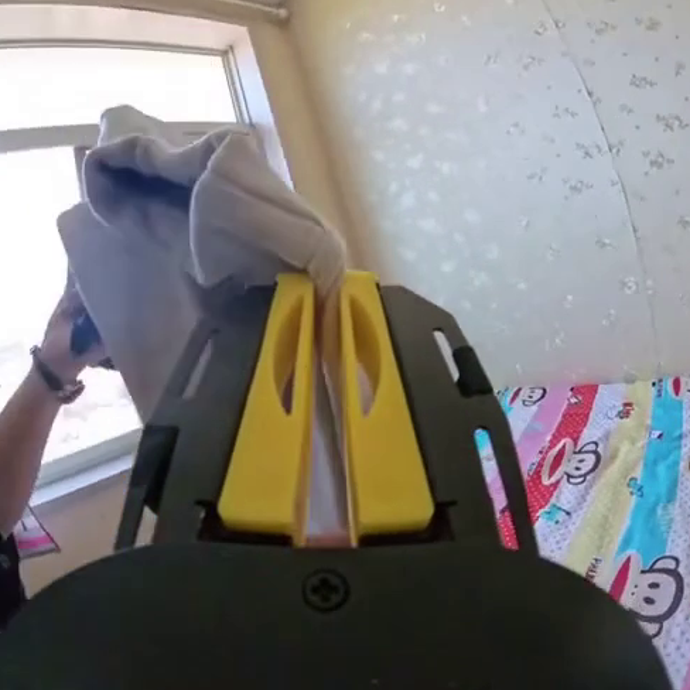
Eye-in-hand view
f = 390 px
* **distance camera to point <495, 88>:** 1.20 metres
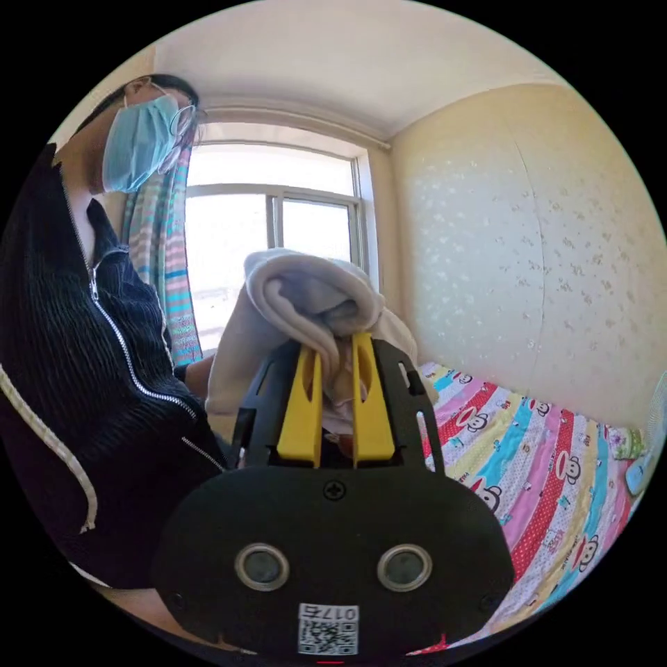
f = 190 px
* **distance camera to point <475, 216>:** 0.97 metres
